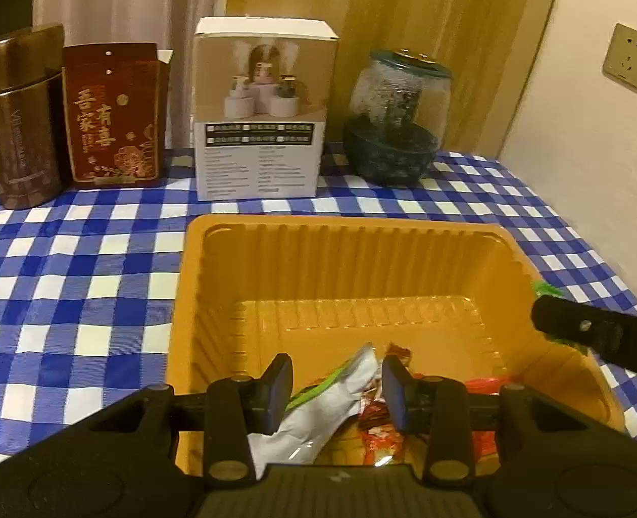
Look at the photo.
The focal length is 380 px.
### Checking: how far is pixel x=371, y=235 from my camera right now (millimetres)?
About 292 mm.

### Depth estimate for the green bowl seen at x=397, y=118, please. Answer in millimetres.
It's about 408 mm away.

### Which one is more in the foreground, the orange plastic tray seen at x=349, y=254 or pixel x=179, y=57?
Looks like the orange plastic tray seen at x=349, y=254.

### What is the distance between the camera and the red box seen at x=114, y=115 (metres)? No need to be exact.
Somewhere near 0.33 m.

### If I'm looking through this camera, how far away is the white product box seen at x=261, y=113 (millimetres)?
Maybe 349 mm.

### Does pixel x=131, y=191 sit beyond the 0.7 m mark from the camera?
No.

